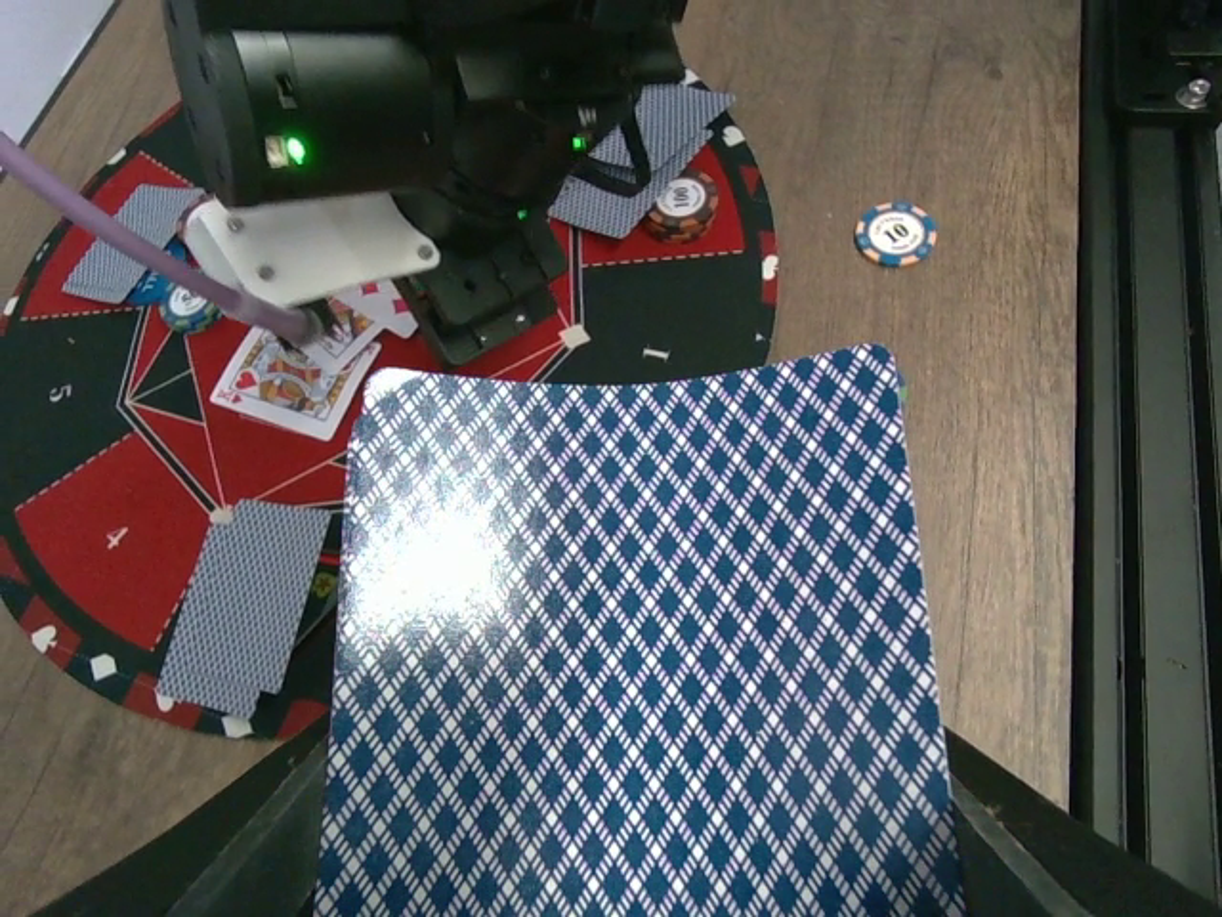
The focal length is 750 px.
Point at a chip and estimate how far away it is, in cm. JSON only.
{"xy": [898, 234], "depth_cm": 38.7}
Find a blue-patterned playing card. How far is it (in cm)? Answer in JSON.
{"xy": [638, 688], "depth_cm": 7.2}
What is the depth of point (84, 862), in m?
0.330
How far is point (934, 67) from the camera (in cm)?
43.0
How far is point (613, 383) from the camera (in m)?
0.379
